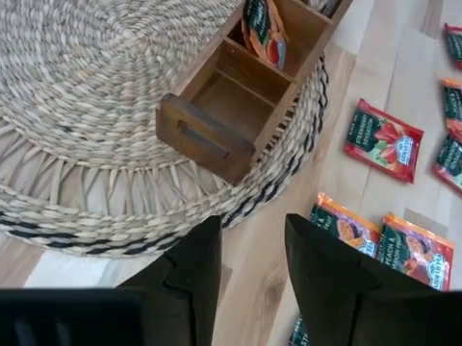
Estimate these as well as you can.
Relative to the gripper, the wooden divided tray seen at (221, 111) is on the left.
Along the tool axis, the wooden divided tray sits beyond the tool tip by 0.17 m.
